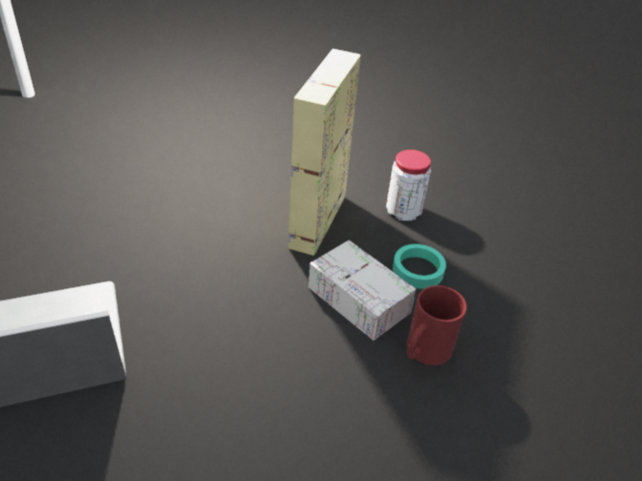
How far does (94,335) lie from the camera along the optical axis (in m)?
0.841

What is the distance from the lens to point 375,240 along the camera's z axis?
1.253 meters

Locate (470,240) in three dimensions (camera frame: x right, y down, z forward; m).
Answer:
(0.301, 0.001, 1.269)

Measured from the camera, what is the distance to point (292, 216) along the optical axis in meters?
1.161

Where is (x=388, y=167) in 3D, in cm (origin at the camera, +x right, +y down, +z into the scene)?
(15.5, -16.8, 144.6)

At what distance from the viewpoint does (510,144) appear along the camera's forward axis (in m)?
1.554

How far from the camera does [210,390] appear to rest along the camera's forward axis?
0.965 m

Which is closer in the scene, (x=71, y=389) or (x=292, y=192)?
(x=71, y=389)

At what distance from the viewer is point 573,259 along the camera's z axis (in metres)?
1.247

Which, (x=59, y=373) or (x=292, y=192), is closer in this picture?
(x=59, y=373)

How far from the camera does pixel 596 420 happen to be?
96.7cm

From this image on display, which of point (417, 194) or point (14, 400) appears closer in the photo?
point (14, 400)

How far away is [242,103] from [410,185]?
0.592m

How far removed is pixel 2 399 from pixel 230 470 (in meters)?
0.344

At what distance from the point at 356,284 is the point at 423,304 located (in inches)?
4.62

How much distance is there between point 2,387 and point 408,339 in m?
0.613

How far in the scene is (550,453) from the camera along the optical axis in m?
0.919
